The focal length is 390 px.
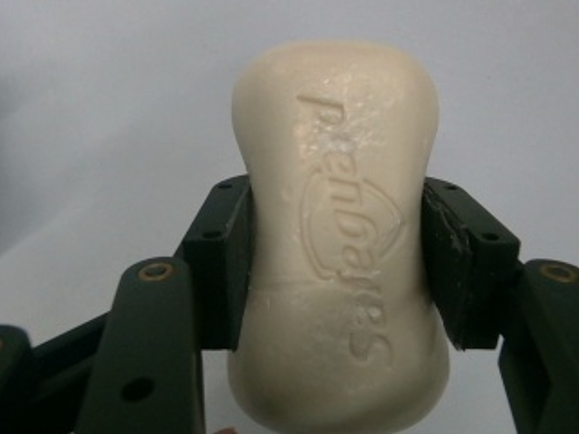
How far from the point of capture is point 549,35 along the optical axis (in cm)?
20.4

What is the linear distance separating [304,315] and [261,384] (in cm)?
1.6

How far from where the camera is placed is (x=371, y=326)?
7.2 centimetres

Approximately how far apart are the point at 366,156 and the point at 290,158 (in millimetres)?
15

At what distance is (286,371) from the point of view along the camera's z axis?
0.072 m

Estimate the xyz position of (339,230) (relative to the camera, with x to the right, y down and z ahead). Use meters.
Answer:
(0.010, 0.003, 0.074)

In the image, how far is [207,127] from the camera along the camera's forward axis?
180 millimetres

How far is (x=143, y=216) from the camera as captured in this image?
0.556 feet

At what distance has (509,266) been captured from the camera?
0.214ft

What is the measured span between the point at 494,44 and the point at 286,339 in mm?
203

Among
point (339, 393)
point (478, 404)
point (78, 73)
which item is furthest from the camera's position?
point (78, 73)

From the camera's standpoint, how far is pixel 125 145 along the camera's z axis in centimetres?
17.6

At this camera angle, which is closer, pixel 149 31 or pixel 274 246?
pixel 274 246

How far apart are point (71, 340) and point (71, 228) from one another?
4.67 inches

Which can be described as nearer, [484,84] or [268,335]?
[268,335]

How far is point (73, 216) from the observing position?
0.168 metres

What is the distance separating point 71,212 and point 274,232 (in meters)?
0.127

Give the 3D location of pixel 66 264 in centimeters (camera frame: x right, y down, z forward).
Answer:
(-9.1, 2.0, 16.3)

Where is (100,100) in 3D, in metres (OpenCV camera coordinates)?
(-0.085, -0.053, 0.180)

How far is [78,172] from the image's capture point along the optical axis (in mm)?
172

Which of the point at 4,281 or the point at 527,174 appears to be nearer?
the point at 4,281

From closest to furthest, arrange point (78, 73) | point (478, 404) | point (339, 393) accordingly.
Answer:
point (339, 393)
point (478, 404)
point (78, 73)

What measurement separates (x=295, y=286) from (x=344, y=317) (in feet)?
0.035
